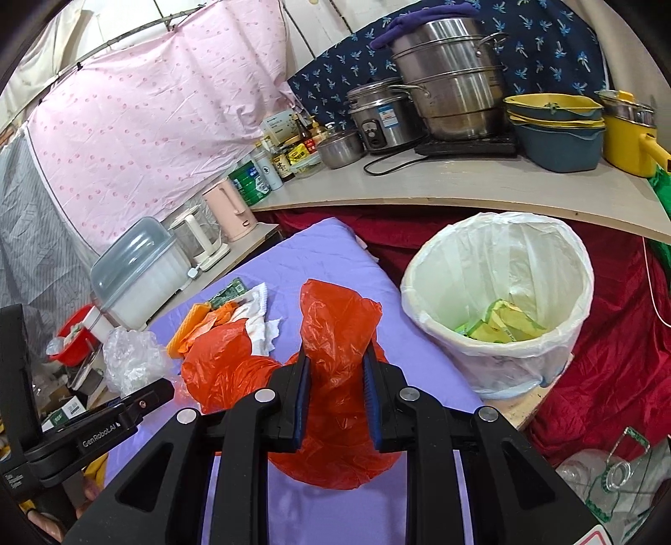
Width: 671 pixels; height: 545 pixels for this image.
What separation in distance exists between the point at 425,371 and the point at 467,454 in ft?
0.678

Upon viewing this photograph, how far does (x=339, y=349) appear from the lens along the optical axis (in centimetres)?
10.0

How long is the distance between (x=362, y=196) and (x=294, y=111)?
39.72 inches

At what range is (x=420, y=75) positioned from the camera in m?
0.442

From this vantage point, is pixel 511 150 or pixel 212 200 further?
pixel 212 200

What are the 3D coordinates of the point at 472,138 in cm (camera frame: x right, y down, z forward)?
(32.5, -34.7, 49.7)

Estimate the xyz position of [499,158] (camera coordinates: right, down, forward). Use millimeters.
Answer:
(378, -289, 471)

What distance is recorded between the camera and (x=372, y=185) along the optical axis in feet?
2.059

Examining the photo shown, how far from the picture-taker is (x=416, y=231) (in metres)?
0.607

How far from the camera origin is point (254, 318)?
417mm

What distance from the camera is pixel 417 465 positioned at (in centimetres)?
4.8

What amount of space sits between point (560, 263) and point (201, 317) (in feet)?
1.923

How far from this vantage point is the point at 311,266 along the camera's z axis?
0.508m

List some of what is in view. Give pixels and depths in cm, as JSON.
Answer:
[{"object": "orange bag", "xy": [336, 336], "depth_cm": 10.3}]

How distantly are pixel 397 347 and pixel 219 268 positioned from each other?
0.728 metres

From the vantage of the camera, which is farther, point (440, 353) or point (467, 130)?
point (467, 130)

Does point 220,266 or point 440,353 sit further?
point 220,266

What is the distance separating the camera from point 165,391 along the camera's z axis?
157 millimetres
